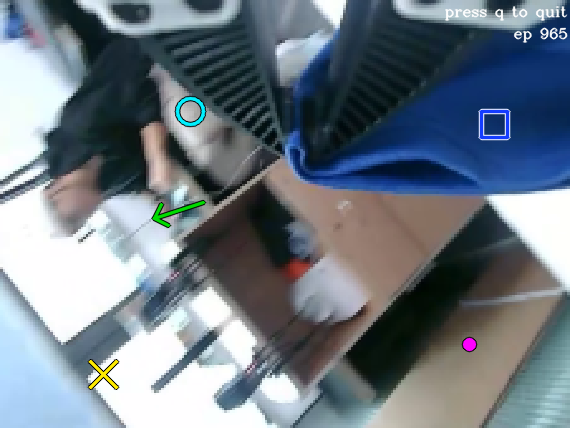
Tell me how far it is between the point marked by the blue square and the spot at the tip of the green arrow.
2.54 meters
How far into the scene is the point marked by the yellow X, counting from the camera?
2.32 meters
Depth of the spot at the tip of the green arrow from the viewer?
2.55 meters
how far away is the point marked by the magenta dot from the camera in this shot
1.76 meters
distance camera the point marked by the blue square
0.14 meters
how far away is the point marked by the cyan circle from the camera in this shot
1.80 meters
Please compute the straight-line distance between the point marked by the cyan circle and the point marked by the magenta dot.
1.41 meters
